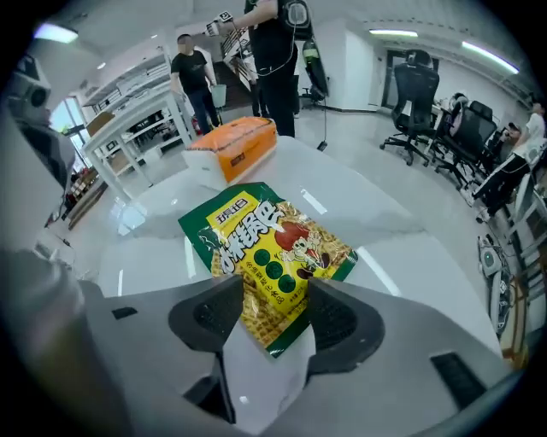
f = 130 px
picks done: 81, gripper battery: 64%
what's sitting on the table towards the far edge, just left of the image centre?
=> It's an orange and white pack, probably tissues.
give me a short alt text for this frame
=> A gripper reaches toward items on a white table in a busy office or lab space.
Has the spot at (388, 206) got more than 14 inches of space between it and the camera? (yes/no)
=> No
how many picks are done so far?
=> 81 picks
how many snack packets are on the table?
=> Just one.
